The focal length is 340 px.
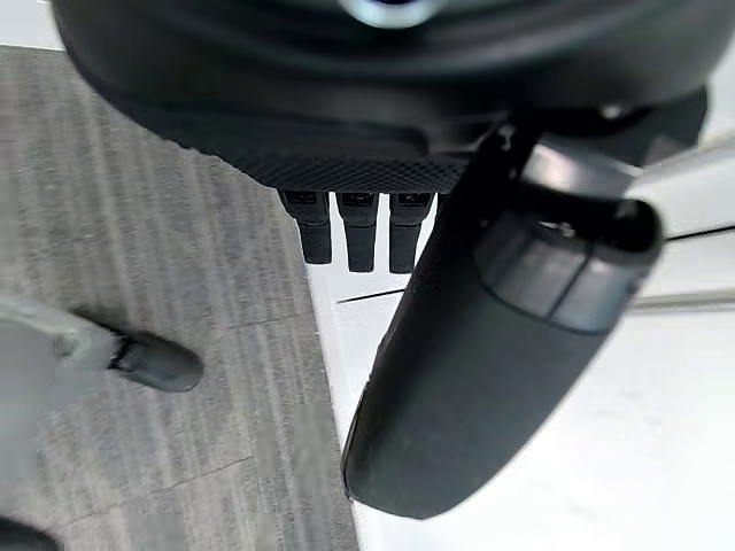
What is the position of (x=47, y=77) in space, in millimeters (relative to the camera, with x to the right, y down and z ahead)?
(-486, -310, 483)

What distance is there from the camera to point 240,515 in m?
0.552

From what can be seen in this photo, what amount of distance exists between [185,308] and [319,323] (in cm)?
22.2

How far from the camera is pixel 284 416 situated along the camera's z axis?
1.963 ft

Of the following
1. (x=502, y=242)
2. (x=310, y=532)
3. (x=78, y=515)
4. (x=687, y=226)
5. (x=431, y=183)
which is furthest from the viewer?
(x=310, y=532)

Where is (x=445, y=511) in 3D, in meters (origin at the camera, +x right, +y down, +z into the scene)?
(0.013, 0.047, 0.073)

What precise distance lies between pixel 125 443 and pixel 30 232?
1.054 ft

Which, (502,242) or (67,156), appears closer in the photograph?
(502,242)

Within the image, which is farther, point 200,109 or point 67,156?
point 67,156

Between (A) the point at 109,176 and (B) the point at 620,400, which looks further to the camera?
(A) the point at 109,176

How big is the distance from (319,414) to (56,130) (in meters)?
0.597

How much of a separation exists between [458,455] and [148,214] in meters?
0.620

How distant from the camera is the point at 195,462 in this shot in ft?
1.740

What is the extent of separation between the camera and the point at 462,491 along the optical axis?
6.9 centimetres

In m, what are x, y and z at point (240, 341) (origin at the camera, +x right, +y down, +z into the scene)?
(-0.240, 0.084, 0.578)

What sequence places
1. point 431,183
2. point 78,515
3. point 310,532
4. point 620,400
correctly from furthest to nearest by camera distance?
point 310,532, point 78,515, point 620,400, point 431,183

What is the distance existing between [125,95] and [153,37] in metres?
0.012

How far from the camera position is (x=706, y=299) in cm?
16.4

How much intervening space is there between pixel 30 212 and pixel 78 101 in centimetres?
18.0

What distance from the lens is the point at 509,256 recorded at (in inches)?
1.77

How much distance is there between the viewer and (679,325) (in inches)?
6.93

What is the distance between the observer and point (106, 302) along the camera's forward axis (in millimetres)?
498

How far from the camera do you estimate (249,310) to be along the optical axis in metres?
0.589
